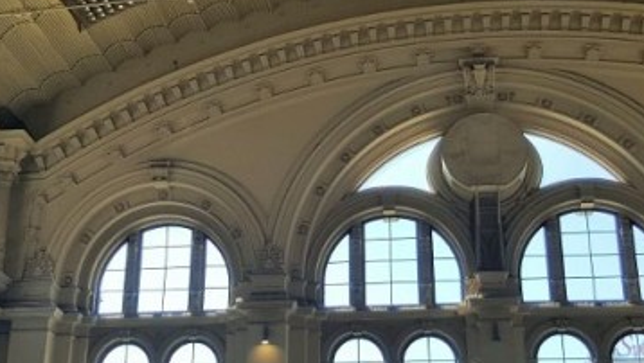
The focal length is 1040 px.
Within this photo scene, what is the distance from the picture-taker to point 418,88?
19.0 meters

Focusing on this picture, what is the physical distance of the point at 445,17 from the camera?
1897cm

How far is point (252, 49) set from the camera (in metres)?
19.1

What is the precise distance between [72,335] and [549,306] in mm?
8241

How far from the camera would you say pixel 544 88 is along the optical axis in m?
18.7

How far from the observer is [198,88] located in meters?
19.3

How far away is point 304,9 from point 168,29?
101 inches

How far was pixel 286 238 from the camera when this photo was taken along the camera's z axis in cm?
1825

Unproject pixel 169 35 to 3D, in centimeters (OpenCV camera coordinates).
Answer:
(-283, -273, 1934)

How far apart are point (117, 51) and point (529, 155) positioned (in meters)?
7.75

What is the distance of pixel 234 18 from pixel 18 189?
506 cm

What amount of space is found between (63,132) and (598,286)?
32.6 ft

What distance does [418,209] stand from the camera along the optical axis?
18.5 meters

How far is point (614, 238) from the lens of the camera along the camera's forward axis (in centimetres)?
1803

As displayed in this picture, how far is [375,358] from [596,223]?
4507 mm

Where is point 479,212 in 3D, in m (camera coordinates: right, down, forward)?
(2.71, 0.54, 17.93)

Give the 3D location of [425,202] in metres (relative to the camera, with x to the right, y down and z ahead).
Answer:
(1.83, 0.36, 18.44)

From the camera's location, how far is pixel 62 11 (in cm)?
1766
